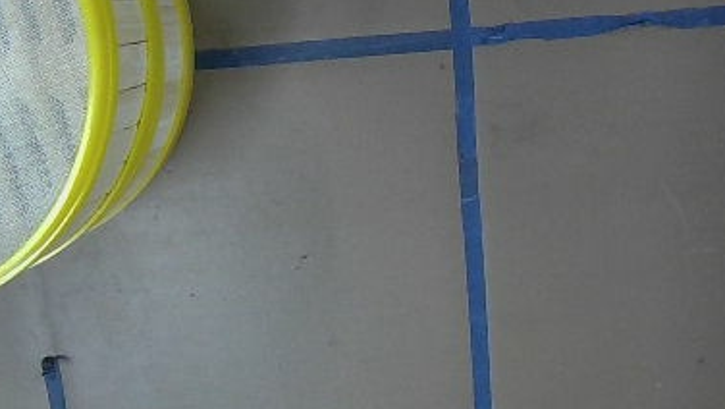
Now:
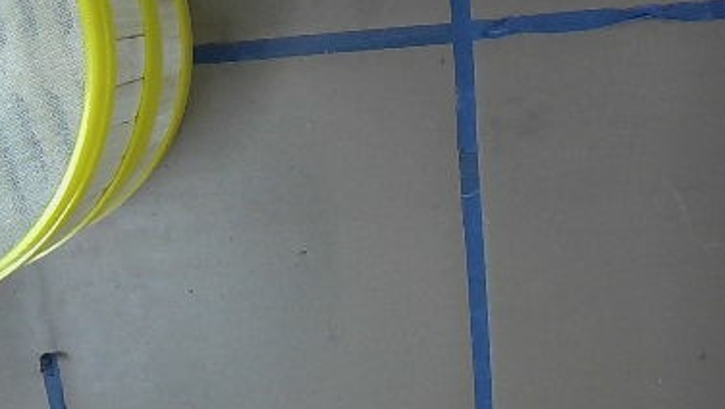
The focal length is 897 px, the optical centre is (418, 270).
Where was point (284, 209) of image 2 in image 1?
[284, 213]
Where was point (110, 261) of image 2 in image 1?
[112, 265]
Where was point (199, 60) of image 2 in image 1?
[200, 66]
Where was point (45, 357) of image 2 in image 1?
[46, 361]
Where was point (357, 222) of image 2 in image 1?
[357, 227]
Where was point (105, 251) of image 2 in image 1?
[106, 255]
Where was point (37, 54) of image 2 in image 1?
[40, 60]
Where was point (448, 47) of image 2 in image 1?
[448, 53]
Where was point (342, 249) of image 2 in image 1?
[342, 253]
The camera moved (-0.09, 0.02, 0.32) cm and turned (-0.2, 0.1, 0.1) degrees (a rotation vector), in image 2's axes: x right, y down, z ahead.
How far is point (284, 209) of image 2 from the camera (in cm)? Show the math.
Match in image 1: (284, 213)
Lens distortion: small
Without the rotation = (284, 213) rotated by (0.2, -0.1, -0.1) degrees = (282, 210)
Parallax in x = 282 − 284 = -2 px, too small to triangulate
Depth ≈ 48.1 cm
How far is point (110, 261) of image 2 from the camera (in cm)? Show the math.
Match in image 1: (112, 265)
Lens distortion: small
Without the rotation = (112, 265) rotated by (0.2, -0.1, -0.1) degrees = (110, 262)
Parallax in y = 262 − 261 = 1 px, too small to triangulate
Depth ≈ 49.3 cm
